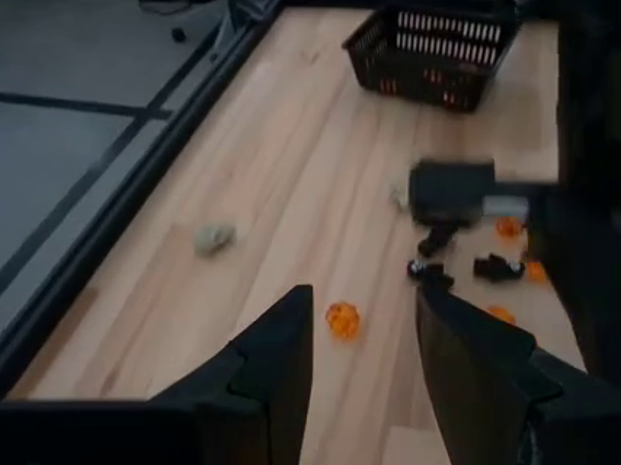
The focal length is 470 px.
range to the point at <179, 349> (mm) = 331
the point at <32, 102> depth estimate (mm) = 2208
sensor-to-point at <458, 446> distance (mm) = 82
range the point at <115, 134> to the point at <458, 446> (mm) = 2100
the point at <247, 148> vs the point at <495, 191> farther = point at <247, 148>
depth order the point at <115, 134> vs the point at <349, 300> - farther = point at <115, 134>
